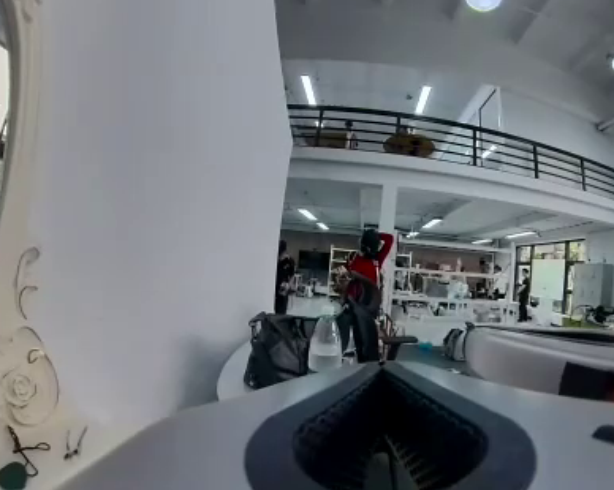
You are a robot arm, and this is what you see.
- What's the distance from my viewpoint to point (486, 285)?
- 9.9 ft
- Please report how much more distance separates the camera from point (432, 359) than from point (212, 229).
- 5.5 ft
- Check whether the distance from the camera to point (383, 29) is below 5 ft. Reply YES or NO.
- NO
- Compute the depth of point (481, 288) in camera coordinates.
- 10.1 ft
